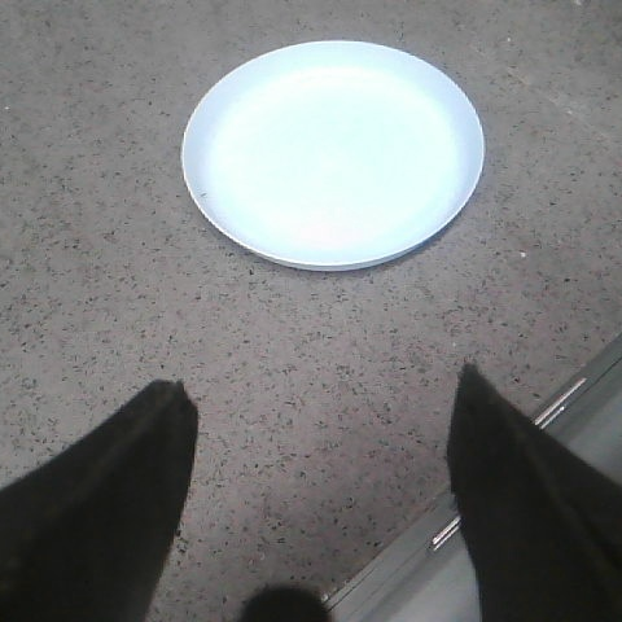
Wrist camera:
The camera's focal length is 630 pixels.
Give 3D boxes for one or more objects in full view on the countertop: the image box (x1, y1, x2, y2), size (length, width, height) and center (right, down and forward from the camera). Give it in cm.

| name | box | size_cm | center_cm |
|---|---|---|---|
| white round plate | [181, 41, 483, 271] | [17.5, 17.4, 1.8] | [1.3, -10.2, 39.6] |

